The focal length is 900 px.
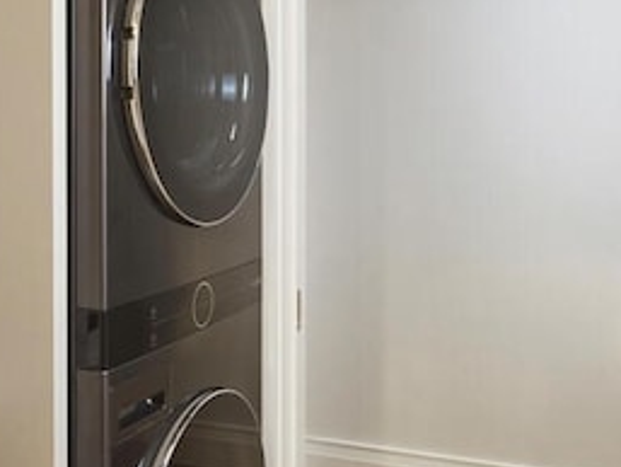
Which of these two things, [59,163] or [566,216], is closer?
[59,163]

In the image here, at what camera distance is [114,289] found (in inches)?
53.1

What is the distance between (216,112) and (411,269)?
68.0 inches

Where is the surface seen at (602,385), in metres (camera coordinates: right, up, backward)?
(0.94, -0.49, -3.06)

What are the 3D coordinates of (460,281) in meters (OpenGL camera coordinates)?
(0.51, -0.16, -3.18)

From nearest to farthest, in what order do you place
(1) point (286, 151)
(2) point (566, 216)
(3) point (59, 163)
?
1. (3) point (59, 163)
2. (1) point (286, 151)
3. (2) point (566, 216)

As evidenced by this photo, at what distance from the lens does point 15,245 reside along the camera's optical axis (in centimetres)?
130

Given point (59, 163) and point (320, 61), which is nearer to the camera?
point (59, 163)

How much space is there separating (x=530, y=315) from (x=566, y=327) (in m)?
0.12

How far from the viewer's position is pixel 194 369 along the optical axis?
1616 millimetres

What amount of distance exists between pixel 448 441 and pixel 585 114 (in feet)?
3.95

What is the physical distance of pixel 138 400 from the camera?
4.70 feet

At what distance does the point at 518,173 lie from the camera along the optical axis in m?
3.08

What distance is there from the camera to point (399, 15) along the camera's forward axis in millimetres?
3156

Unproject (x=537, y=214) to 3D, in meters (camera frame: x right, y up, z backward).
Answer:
(0.74, 0.07, -3.07)

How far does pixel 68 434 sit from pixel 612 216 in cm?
214

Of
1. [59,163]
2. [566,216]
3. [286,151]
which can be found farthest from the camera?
[566,216]

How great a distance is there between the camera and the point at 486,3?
3062mm

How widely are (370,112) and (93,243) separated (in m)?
2.03

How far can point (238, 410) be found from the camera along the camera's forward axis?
1.75 meters

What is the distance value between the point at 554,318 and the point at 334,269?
2.53 feet

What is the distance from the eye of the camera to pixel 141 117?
136cm

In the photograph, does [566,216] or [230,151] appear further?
[566,216]
